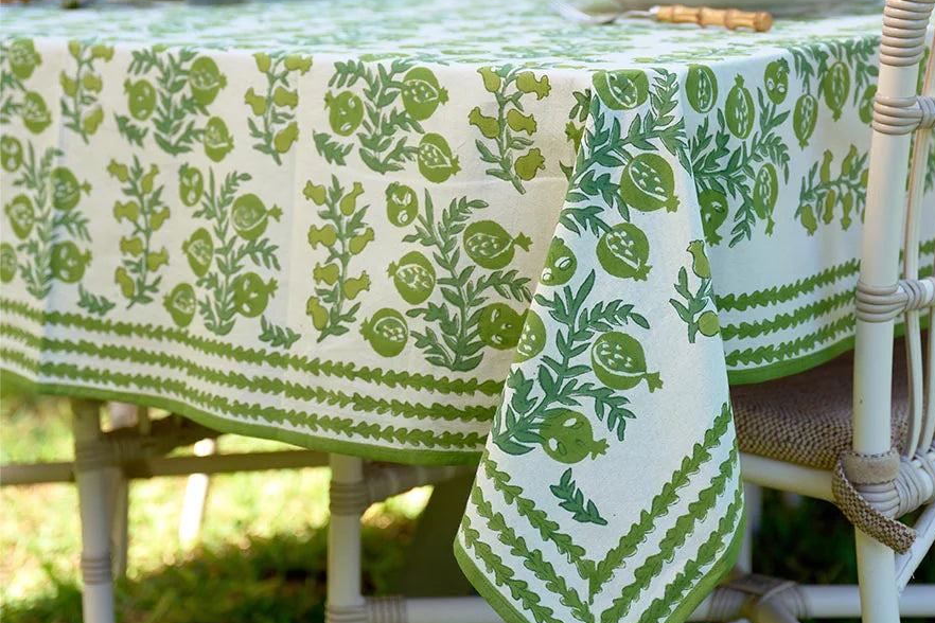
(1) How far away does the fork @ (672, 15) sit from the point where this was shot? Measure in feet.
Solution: 6.5 ft
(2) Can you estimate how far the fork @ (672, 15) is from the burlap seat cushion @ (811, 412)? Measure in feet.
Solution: 1.2 ft
